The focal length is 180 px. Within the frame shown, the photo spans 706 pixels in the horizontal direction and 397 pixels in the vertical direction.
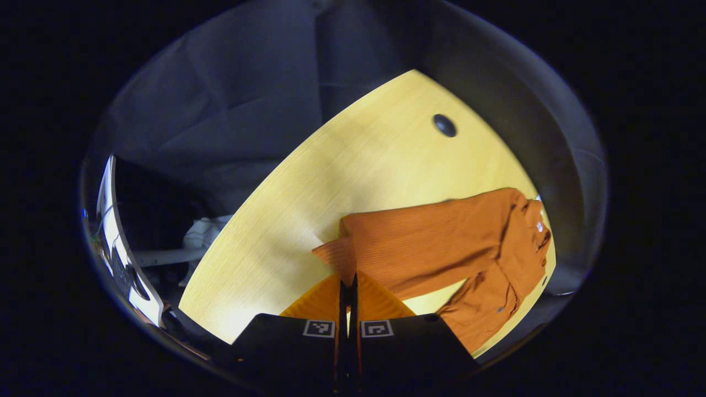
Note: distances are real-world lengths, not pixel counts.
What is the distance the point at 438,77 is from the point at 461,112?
0.304ft

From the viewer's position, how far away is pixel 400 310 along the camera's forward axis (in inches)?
3.18

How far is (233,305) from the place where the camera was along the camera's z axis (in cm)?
14.6

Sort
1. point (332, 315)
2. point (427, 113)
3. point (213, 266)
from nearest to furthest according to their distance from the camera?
point (332, 315), point (213, 266), point (427, 113)

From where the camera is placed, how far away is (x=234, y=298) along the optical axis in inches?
5.84

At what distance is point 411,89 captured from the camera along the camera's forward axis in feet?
0.813

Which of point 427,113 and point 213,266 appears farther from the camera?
point 427,113

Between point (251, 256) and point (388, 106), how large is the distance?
29.6 centimetres

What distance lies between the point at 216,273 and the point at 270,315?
15.6 cm

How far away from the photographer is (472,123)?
0.835 ft

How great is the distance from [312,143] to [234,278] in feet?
0.683

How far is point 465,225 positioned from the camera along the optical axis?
8.48 inches

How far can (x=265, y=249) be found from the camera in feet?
0.553

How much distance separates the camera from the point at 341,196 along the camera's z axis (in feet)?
0.634

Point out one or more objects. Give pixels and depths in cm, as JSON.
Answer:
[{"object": "rust-orange ribbed long-sleeved garment", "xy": [441, 242], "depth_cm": 20.4}, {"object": "pale yellow wooden table", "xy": [342, 182], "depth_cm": 19.6}]

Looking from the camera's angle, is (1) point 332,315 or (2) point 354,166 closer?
(1) point 332,315

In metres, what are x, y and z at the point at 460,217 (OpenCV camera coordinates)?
(0.153, 0.026, 0.216)

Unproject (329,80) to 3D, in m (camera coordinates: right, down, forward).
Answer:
(-0.054, -0.316, 0.313)
